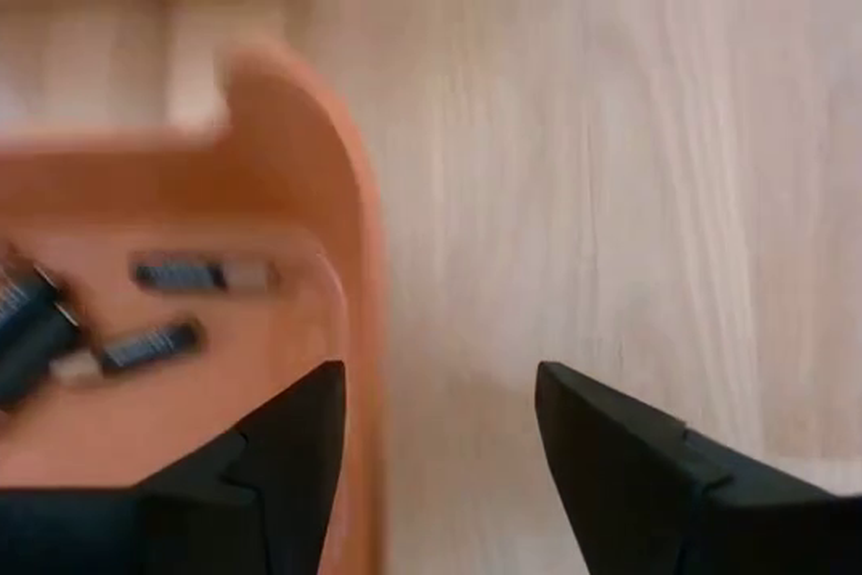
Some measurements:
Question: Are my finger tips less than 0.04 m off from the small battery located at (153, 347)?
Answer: no

